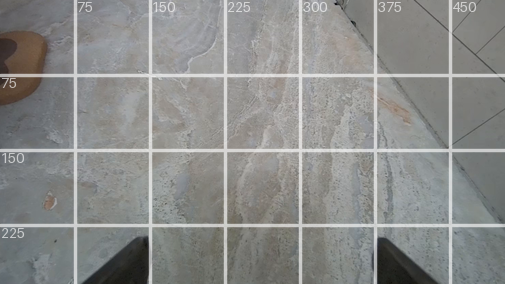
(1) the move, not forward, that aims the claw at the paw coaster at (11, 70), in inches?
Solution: 8.6 in left, 1.3 in up
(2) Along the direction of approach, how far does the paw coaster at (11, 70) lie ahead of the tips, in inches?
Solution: 5.8 in
